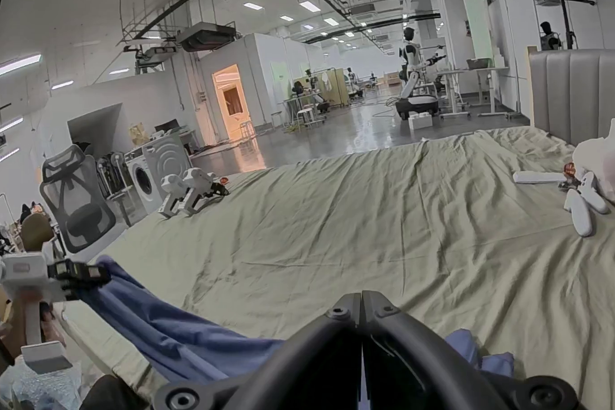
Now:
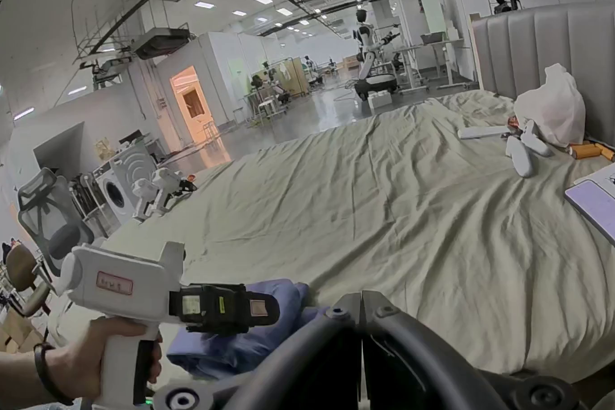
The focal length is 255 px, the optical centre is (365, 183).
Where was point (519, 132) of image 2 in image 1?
[577, 183]
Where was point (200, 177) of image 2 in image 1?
[233, 181]
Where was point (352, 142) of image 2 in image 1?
[399, 169]
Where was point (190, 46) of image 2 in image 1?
[235, 45]
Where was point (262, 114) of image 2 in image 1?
[300, 121]
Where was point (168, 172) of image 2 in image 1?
[200, 173]
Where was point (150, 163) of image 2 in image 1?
[183, 155]
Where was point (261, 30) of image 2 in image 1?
[307, 38]
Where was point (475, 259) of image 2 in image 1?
[533, 329]
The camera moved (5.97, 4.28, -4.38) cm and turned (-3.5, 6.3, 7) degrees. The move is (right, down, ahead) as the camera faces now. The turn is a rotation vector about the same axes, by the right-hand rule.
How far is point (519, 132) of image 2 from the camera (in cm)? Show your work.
In image 1: (577, 183)
Lens distortion: too large to triangulate
Depth by eye ~ 62.3 cm
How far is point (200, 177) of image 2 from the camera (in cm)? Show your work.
In image 1: (233, 181)
Lens distortion: too large to triangulate
Depth by eye ~ 116.4 cm
